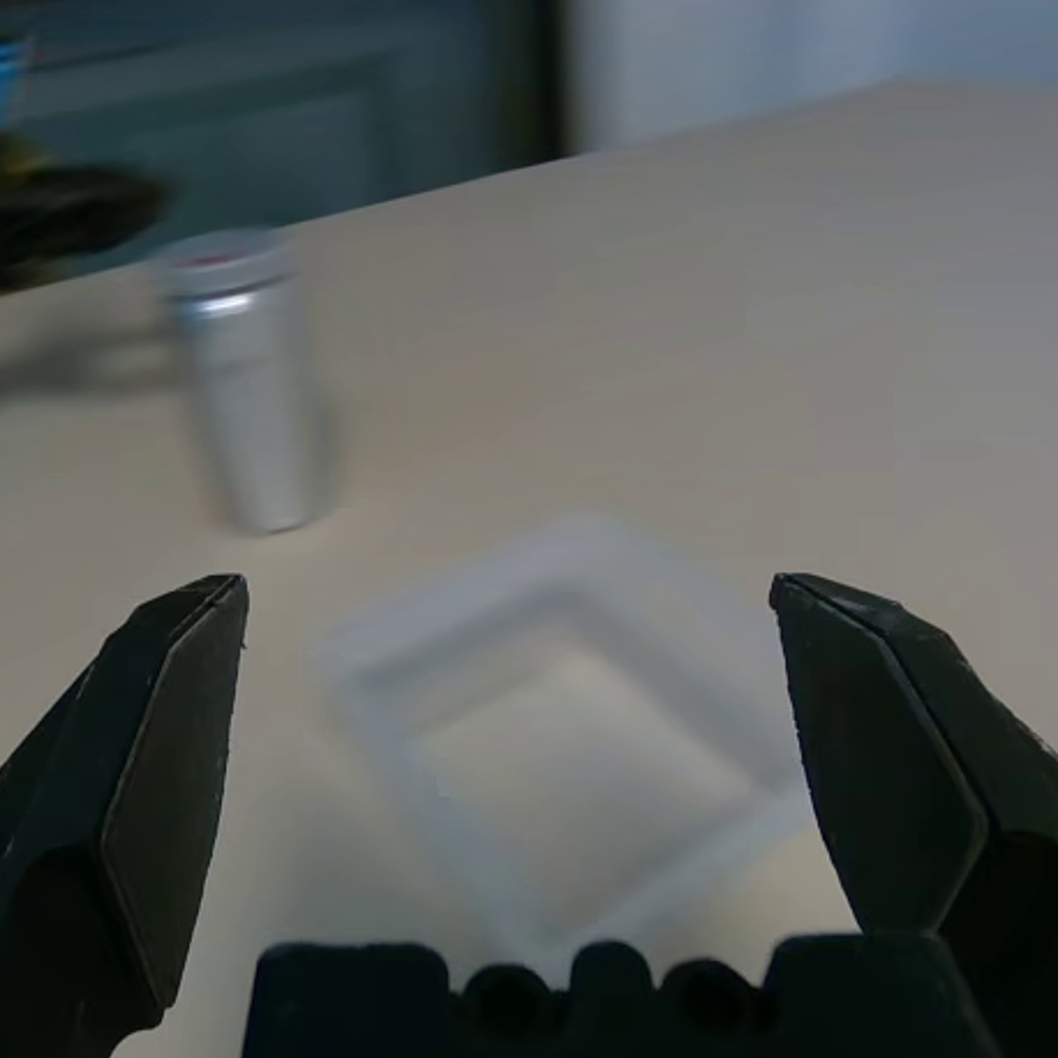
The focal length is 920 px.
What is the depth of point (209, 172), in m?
1.43
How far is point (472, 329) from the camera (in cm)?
56.9
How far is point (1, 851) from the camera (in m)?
0.07
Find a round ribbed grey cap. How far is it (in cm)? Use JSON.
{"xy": [211, 264], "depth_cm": 33.4}
